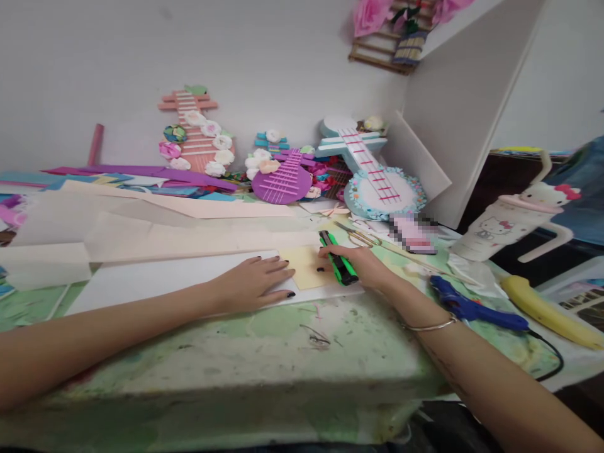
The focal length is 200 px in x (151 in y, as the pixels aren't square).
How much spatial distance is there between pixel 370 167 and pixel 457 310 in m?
0.539

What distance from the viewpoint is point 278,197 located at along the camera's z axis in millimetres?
639

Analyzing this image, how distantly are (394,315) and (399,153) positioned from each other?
2.273 feet

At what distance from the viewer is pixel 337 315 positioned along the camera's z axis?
0.292 meters

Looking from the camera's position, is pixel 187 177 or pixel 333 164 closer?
pixel 187 177

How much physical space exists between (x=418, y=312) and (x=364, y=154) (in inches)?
24.13

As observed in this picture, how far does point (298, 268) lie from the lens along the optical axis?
0.362m

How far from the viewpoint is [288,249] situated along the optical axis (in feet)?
1.357

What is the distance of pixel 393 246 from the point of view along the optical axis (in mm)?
515

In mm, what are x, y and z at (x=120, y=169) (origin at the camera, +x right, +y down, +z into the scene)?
(-608, -255, 620)

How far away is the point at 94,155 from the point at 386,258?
1105mm

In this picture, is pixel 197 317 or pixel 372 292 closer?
pixel 197 317

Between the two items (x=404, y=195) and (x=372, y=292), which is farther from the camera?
(x=404, y=195)

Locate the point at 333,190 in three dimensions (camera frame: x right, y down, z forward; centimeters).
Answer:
(12.0, -18.4, 77.6)

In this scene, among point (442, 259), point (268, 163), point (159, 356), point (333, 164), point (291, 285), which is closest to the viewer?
point (159, 356)

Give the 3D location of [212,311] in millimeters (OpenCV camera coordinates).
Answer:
(-110, 139, 233)

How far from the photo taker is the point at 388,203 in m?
0.622

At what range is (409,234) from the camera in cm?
54.7

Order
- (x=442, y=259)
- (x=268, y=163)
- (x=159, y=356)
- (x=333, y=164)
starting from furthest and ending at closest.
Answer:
(x=333, y=164), (x=268, y=163), (x=442, y=259), (x=159, y=356)

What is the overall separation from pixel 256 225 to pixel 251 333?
0.305 m

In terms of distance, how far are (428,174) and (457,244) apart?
0.937ft

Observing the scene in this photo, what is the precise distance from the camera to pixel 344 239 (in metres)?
0.505

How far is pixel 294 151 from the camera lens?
0.685 m
